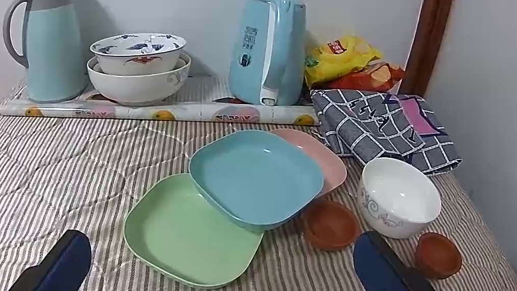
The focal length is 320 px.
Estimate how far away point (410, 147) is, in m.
0.481
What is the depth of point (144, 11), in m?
0.604
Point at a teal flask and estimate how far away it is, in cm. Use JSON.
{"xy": [52, 43], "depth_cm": 48.9}
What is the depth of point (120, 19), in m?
0.606
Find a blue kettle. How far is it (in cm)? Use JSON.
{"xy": [270, 54], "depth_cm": 49.9}
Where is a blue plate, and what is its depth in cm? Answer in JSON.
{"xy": [254, 179], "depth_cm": 37.8}
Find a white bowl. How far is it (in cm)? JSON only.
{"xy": [400, 197], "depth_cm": 39.1}
